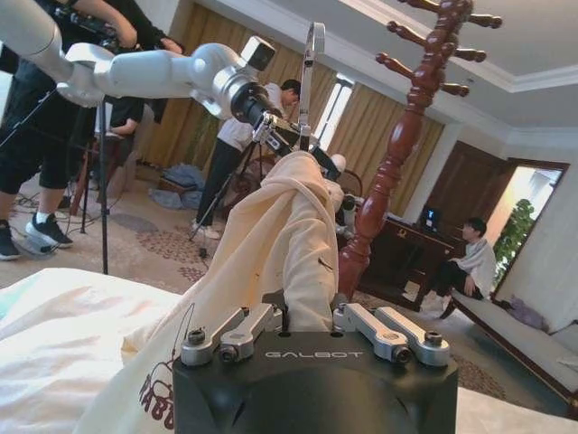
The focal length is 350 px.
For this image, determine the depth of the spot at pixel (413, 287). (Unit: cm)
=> 396.7
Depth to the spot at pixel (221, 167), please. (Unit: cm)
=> 327.9
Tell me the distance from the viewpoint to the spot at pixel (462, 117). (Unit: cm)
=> 464.3
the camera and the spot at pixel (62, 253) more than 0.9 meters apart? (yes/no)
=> Yes.
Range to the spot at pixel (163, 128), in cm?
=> 497.9
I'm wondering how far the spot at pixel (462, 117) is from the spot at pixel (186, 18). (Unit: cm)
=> 386.1
